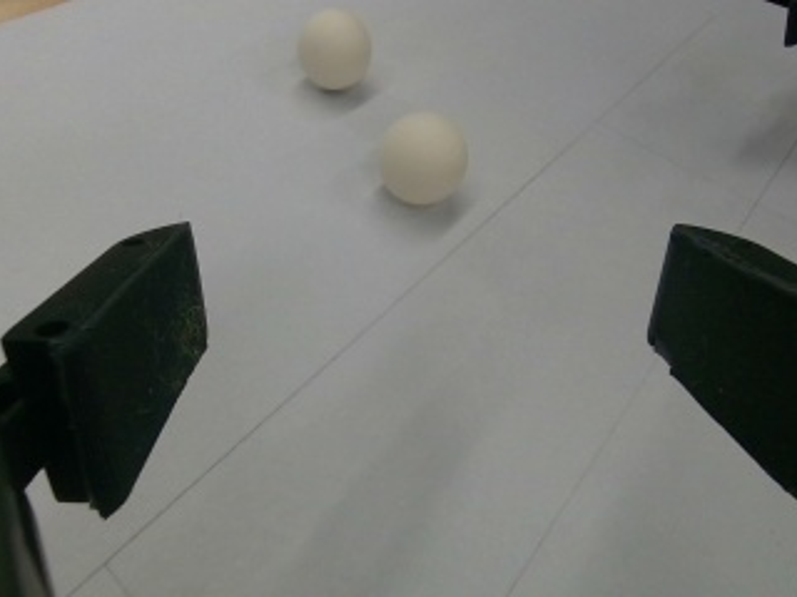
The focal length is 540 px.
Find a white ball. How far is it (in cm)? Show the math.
Pixel: (337, 41)
Endpoints: (300, 50), (369, 50)
Size in the image = 369 - 300 = 69 px
Actual size ≈ 3.6 cm
Depth = focal length * actual size / size in the image = 540 * 3.6 / 69 = 28.2 cm
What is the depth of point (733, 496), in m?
0.182
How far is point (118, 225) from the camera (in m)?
0.230
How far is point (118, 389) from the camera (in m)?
0.073
